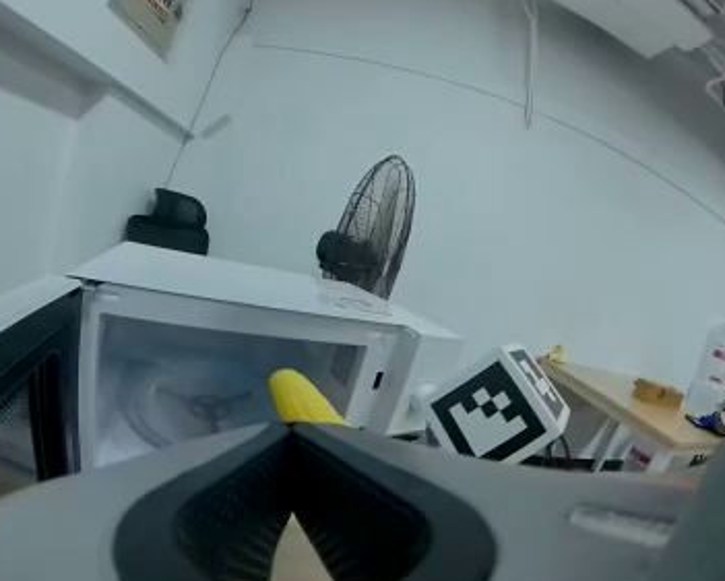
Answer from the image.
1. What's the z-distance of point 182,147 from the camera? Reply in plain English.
Point 182,147 sits 1.33 m from the camera.
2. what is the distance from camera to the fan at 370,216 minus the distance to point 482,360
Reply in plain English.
The front-to-back separation from point 482,360 back to the fan at 370,216 is 0.93 m.
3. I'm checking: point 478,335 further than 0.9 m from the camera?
yes
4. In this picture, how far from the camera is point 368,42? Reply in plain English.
The distance between the camera and point 368,42 comes out to 1.46 m.
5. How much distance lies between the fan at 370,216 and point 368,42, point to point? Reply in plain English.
Straight-line distance, the fan at 370,216 to point 368,42: 1.14 m.
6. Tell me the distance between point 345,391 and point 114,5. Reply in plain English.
Point 345,391 and point 114,5 sit about 1.28 m from each other.
